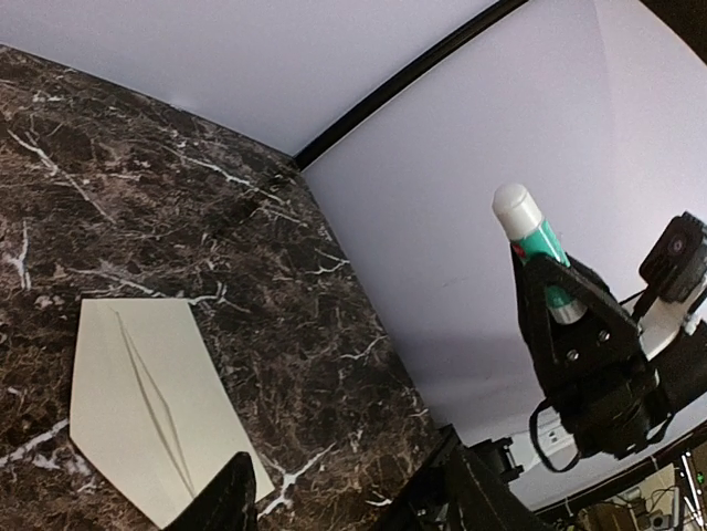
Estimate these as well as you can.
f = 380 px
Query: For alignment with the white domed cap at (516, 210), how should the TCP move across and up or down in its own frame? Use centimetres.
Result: 8.6 cm right / 4.0 cm up
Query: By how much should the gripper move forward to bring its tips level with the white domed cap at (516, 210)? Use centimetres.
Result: 11.5 cm
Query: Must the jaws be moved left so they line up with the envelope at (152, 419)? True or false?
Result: true
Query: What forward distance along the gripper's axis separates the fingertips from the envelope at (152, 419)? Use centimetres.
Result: 13.6 cm
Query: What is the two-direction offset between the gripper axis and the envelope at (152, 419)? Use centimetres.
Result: 16.5 cm left / 14.3 cm down
